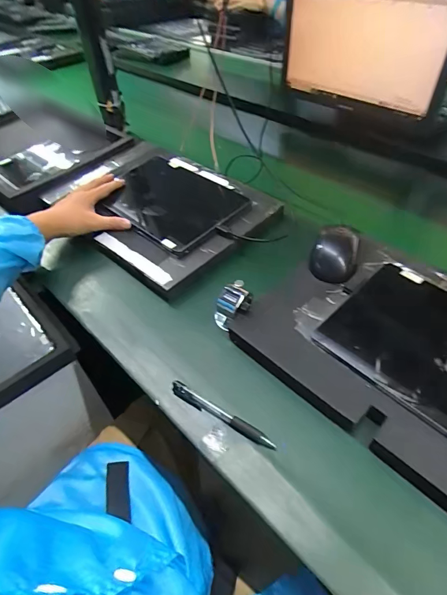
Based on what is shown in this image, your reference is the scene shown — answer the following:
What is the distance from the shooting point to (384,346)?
32.79 inches

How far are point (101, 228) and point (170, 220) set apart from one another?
109 millimetres

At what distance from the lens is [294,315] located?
0.47m

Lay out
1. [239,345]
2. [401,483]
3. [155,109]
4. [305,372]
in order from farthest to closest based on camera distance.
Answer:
1. [155,109]
2. [239,345]
3. [305,372]
4. [401,483]

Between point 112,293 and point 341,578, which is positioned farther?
point 112,293

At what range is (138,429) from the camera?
25.63 inches

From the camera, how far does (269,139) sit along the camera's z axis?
89.5cm

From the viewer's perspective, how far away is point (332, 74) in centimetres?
90.5

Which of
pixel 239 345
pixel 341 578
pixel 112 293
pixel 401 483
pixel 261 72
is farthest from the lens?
pixel 261 72

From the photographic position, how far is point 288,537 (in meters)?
0.34

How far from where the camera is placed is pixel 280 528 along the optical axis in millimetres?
349

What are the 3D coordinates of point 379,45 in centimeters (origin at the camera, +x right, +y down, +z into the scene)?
(30.0, -48.6, 72.1)

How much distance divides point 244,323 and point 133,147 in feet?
1.59

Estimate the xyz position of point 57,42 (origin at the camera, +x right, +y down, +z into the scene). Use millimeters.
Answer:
(-573, -879, 1294)

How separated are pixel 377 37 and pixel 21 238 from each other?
0.73 meters

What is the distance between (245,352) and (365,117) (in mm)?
614

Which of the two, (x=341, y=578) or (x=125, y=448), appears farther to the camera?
(x=125, y=448)

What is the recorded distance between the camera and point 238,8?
48.11 inches

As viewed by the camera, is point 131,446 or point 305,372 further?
point 131,446

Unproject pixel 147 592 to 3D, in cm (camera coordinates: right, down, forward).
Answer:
(-7.0, 27.1, 34.5)

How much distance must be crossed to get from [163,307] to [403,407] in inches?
12.53

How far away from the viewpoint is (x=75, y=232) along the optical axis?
585 mm

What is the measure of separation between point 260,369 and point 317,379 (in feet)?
0.23
